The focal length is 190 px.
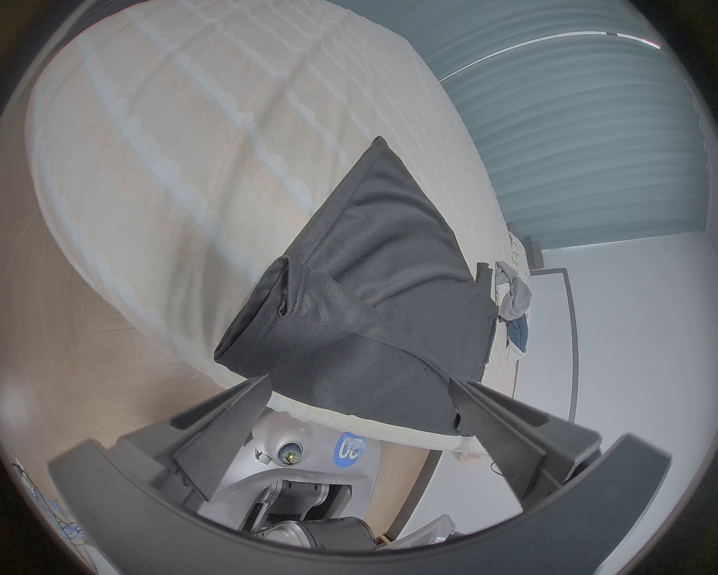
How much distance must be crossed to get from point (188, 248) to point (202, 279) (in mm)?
21

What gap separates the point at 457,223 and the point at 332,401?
16.40 inches

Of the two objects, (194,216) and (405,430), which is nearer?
(194,216)

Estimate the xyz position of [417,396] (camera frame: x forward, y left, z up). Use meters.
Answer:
(0.229, -0.079, -0.144)

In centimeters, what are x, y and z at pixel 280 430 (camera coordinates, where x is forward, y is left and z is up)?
(26.6, 12.9, -23.9)

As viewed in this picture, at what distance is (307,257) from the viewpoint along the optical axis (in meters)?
0.15

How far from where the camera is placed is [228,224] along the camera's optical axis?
112 millimetres

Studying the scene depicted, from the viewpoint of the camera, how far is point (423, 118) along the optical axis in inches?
14.39

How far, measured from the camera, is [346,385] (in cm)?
16.3

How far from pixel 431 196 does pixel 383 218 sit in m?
0.18

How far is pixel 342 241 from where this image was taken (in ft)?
0.56

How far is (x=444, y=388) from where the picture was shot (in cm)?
27.8

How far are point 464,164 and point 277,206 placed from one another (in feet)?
2.27

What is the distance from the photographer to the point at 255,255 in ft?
0.41

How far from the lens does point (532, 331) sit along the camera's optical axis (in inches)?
46.94

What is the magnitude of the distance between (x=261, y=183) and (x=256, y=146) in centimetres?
3.5

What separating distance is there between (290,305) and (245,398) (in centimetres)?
7.1

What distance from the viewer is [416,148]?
0.31m

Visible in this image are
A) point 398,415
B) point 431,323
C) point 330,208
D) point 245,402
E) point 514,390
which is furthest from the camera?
point 514,390

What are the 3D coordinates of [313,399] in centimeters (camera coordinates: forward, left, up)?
(14.3, 3.6, -9.1)

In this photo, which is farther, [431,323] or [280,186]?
[431,323]

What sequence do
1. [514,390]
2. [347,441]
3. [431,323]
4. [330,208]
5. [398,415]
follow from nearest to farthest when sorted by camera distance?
[330,208] → [398,415] → [431,323] → [347,441] → [514,390]

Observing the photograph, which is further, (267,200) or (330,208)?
(330,208)
